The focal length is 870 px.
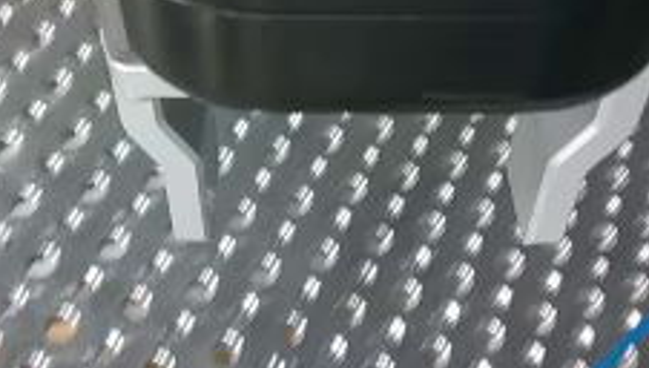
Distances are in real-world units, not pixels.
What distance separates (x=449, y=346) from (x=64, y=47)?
0.153 meters

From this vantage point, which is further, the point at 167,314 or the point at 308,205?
the point at 308,205

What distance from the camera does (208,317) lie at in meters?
0.245

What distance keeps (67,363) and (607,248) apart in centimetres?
17.8

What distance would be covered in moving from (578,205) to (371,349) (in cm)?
9.8

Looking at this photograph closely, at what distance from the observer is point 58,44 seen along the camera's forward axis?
0.920ft

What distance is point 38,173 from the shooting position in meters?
0.254

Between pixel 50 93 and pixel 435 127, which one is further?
pixel 435 127

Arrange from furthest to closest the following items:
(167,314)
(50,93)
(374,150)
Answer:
(374,150), (50,93), (167,314)

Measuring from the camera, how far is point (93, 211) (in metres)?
0.252

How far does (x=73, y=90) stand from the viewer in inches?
10.73

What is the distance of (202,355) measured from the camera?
0.239 m

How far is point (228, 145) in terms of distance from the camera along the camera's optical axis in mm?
277

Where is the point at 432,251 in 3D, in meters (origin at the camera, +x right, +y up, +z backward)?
(0.034, -0.021, -0.277)

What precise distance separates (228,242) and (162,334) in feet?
0.116

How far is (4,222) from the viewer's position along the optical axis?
24.3 centimetres

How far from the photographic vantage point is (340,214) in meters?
0.275

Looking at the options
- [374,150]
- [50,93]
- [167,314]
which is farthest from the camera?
[374,150]

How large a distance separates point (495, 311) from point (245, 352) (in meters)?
0.081

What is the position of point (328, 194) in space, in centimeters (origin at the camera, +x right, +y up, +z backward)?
(0.1, -0.3, -27.8)

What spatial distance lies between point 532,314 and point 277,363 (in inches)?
3.33

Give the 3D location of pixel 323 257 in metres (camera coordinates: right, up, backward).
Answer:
(0.000, -0.022, -0.265)
